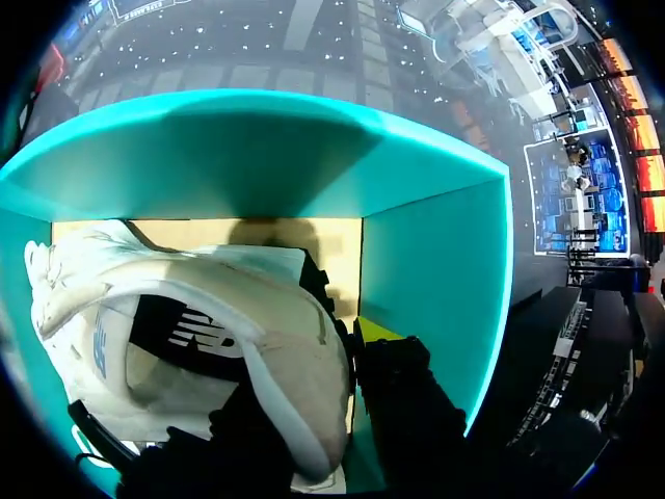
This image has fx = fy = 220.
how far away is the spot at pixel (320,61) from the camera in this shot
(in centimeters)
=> About 19.0cm.
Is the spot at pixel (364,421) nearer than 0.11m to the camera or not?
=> No.
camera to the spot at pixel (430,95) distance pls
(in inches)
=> About 9.6in.
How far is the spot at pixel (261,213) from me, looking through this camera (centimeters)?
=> About 14.7cm.
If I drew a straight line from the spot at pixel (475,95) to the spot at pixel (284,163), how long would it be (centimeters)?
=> About 44.7cm.
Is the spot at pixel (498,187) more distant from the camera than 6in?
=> No.
